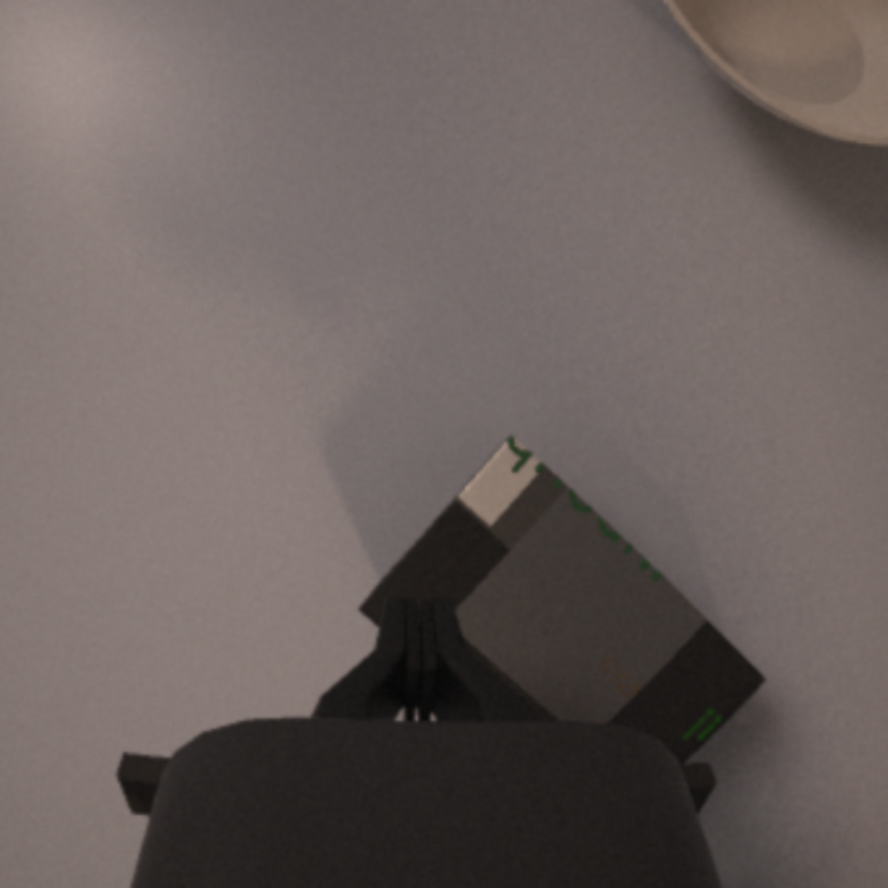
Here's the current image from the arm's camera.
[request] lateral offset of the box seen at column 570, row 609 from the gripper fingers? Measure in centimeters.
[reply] 4.4 centimeters to the right, approximately.
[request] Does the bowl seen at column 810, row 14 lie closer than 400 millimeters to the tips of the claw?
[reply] Yep.
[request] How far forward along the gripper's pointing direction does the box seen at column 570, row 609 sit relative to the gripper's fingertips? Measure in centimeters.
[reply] 2.6 centimeters along the approach axis.
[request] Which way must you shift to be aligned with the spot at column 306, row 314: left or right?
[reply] Left.
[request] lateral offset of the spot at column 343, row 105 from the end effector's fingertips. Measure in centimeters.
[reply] 2.3 centimeters to the left to line up with the spot at column 343, row 105.
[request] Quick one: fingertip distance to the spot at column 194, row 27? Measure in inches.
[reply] 9.7 inches.
